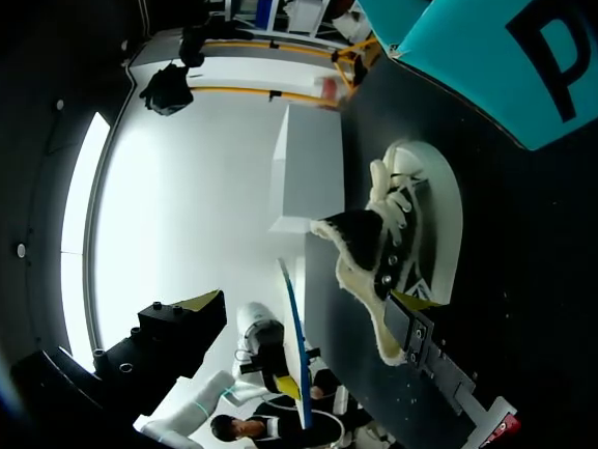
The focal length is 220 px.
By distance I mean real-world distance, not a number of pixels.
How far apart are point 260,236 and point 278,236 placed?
0.443 feet

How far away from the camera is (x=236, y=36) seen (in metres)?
1.323

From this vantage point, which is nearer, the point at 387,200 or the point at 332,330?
the point at 387,200

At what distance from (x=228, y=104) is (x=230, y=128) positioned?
10.81 inches

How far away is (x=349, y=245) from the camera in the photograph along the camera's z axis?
0.573ft

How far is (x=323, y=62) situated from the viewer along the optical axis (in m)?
1.732

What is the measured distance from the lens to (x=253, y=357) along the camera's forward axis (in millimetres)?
306

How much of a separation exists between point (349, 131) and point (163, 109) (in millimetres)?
1374

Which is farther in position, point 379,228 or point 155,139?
point 155,139

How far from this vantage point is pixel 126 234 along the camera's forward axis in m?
1.424

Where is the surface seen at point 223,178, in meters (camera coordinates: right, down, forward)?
(-0.600, -0.357, 1.638)

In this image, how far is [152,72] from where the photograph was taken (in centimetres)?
153.5

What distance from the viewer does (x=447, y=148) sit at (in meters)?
0.196

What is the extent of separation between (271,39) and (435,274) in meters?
2.361

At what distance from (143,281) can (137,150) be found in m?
1.142

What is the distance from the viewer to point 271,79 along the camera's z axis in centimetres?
188.0

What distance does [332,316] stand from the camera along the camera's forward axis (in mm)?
516

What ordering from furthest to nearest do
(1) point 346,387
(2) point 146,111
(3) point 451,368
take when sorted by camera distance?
(2) point 146,111
(1) point 346,387
(3) point 451,368

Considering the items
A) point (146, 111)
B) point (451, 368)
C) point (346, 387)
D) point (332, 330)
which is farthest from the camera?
point (146, 111)

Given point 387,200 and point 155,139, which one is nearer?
point 387,200

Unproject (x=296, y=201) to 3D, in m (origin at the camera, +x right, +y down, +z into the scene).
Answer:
(-0.005, -0.049, 0.472)

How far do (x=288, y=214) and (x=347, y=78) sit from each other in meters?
2.062

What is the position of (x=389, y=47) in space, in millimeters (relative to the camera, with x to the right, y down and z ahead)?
(35, -69, 59)
